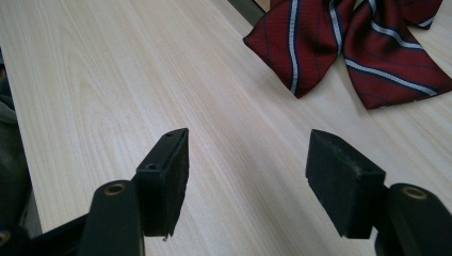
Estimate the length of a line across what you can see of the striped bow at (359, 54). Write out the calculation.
Actual size ≈ 12.6 cm
Edges: (257, 54), (426, 54)
Size in pixels = 426 - 257 = 169 px
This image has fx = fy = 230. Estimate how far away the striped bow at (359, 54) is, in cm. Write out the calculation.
Distance = focal length × actual size / size in pixels = 230 × 12.6 / 169 = 17.1 cm
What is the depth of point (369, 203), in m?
0.071
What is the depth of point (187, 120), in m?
0.183
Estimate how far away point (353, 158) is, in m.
0.076
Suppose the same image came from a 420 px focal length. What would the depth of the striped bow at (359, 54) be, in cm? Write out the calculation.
Distance = focal length × actual size / size in pixels = 420 × 12.6 / 169 = 31.3 cm
